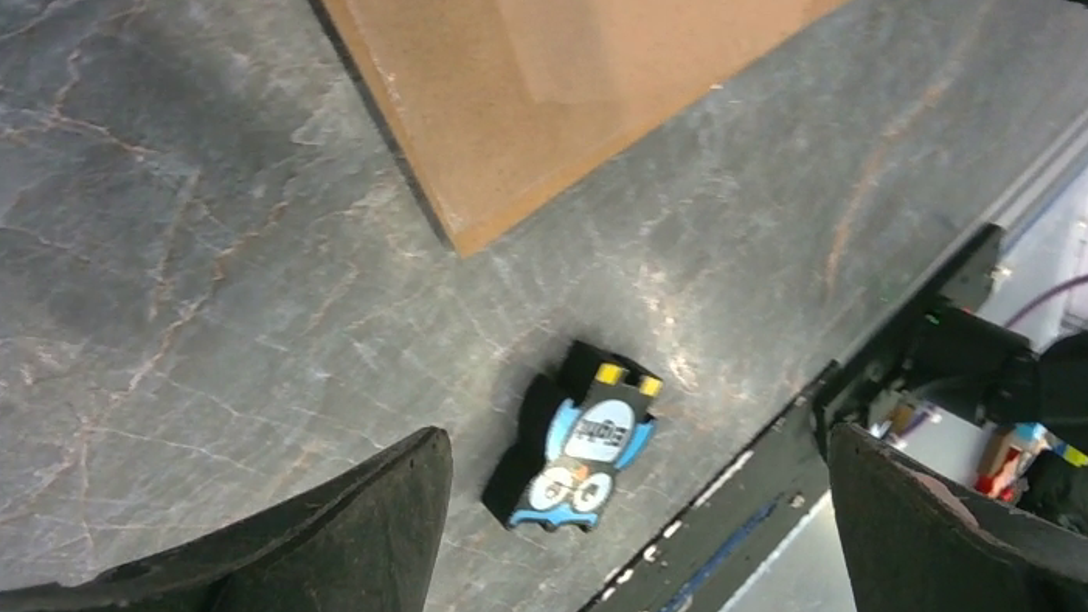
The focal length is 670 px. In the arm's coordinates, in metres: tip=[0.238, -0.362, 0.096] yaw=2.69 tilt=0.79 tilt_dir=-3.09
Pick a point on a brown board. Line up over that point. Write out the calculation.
Brown board: pixel (526, 73)
Where the gripper would land: (454, 312)
Gap right in the picture ~ 0.027 m
Gap up in the picture ~ 0.065 m
Picture right, in the arm's axes = (cos(yaw), sin(yaw)) = (cos(2.69), sin(2.69)) = (-0.900, 0.436)
Picture up, in the arm's axes = (-sin(yaw), cos(yaw)) = (-0.436, -0.900)
Move = gap right * picture right + gap up * picture up = 0.027 * (-0.900, 0.436) + 0.065 * (-0.436, -0.900) = (-0.053, -0.047) m
Target = tip + move = (0.238, -0.362) + (-0.053, -0.047) = (0.185, -0.409) m
Length of the move = sqrt((-0.053)**2 + (-0.047)**2) = 0.071 m
Lined up before the move (within 0.02 m)? 0.071 >= 0.02, so no
